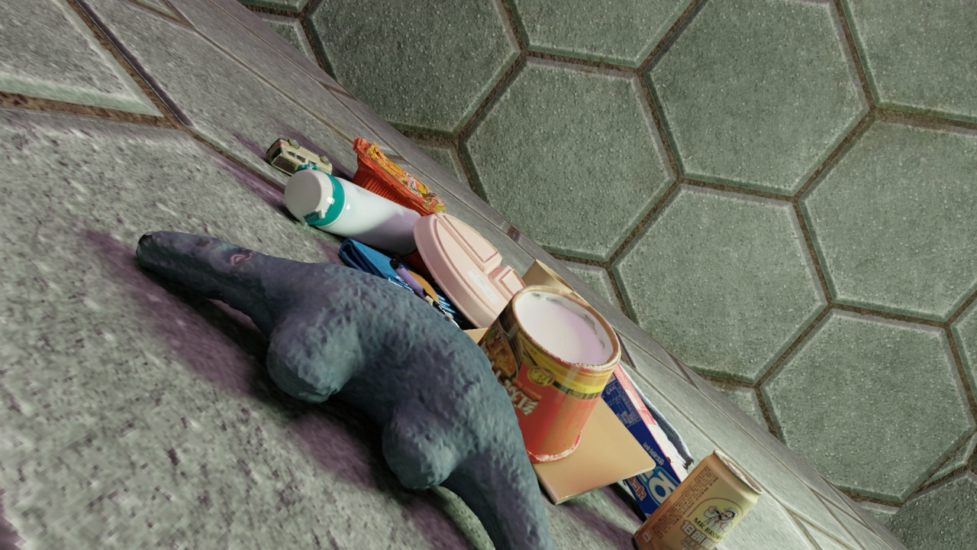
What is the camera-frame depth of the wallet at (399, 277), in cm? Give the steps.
Edges: (339, 247), (454, 308)
Physical size parallel to the image plane ~ 14.8 cm
Apparent size = sqrt((454 - 339)**2 + (308 - 247)**2) = 130 px
Focal length ~ 700 px
Distance = focal length * physical size / apparent size = 700 * 14.8 / 130 = 79.7 cm
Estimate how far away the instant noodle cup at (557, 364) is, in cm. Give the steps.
Edges: (513, 296), (578, 444)
Physical size parallel to the image plane ~ 14.8 cm
Apparent size = sqrt((578 - 513)**2 + (444 - 296)**2) = 162 px
Distance = focal length * physical size / apparent size = 700 * 14.8 / 162 = 64.0 cm
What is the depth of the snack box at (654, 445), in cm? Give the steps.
Edges: (618, 365), (646, 517)
Physical size parallel to the image plane ~ 17.2 cm
Apparent size = sqrt((646 - 618)**2 + (517 - 365)**2) = 155 px
Distance = focal length * physical size / apparent size = 700 * 17.2 / 155 = 77.7 cm
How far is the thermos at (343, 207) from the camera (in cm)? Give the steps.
Edges: (284, 189), (413, 232)
Physical size parallel to the image plane ~ 16.8 cm
Apparent size = sqrt((413 - 284)**2 + (232 - 189)**2) = 136 px
Distance = focal length * physical size / apparent size = 700 * 16.8 / 136 = 86.5 cm
